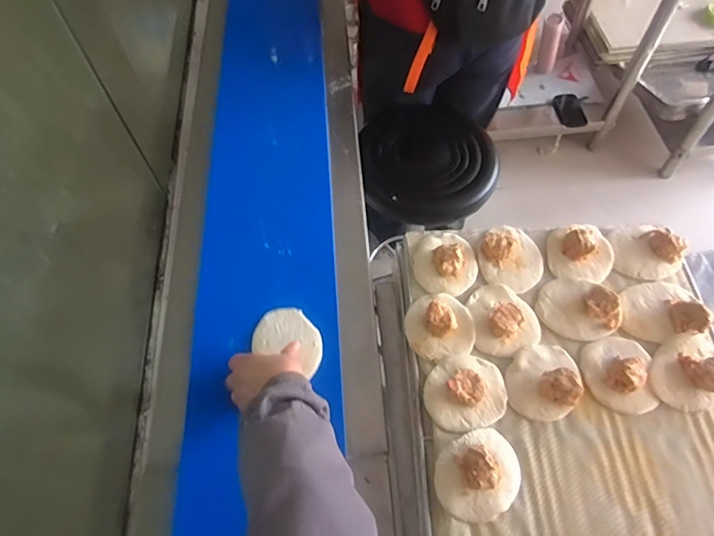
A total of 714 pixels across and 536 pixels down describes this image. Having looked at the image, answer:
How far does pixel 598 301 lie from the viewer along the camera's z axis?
65.4 cm

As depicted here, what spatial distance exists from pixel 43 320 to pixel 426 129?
92.7cm

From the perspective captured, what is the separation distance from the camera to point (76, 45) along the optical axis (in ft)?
3.07

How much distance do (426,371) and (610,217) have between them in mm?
1552

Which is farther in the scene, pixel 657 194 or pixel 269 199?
pixel 657 194

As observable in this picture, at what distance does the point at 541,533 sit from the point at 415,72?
0.82 m

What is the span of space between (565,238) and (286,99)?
1.797 feet

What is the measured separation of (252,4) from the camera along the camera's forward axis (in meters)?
1.08

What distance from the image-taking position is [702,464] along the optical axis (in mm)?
568

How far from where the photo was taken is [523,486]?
0.57 metres

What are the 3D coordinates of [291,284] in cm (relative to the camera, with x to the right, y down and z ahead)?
(-9.5, 2.3, 72.6)

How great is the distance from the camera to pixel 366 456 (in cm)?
60.9

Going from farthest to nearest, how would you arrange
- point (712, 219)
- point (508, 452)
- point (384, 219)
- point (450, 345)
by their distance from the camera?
point (712, 219)
point (384, 219)
point (450, 345)
point (508, 452)

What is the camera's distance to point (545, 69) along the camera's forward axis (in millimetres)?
1932

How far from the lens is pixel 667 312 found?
2.143ft

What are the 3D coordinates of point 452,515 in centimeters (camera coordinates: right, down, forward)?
(10.5, 27.1, 54.7)

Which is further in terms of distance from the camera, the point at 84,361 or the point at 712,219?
the point at 712,219

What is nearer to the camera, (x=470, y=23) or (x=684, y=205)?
(x=470, y=23)

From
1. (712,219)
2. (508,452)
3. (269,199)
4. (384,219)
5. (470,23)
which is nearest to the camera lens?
(508,452)

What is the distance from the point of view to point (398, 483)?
1.942ft

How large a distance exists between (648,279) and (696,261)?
0.480 ft

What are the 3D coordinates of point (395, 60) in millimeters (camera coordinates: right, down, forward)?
(81, -437, 1044)

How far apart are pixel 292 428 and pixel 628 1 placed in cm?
226.7
